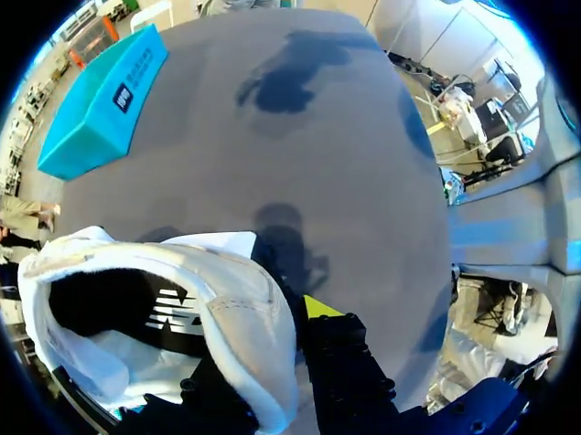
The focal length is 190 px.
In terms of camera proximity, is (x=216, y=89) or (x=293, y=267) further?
(x=216, y=89)

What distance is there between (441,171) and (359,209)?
912 millimetres

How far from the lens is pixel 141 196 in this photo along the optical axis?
265mm

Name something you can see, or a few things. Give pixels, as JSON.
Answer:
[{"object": "shoe", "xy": [180, 302]}]

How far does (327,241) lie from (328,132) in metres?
0.184

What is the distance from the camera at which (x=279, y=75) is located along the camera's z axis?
319mm

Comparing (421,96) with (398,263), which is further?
(421,96)

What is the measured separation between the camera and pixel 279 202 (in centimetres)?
28.0

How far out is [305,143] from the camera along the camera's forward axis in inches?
11.71

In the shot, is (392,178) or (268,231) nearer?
(268,231)

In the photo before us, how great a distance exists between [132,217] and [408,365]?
0.602m

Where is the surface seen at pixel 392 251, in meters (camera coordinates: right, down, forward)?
(0.166, 0.055, 0.282)

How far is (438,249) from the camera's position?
0.950 feet

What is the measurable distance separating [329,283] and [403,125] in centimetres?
34.6

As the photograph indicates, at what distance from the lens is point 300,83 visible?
31.9 centimetres

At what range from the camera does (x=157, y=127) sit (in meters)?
0.286

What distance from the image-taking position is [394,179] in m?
0.301

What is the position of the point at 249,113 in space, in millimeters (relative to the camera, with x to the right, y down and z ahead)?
(-71, -183, 300)
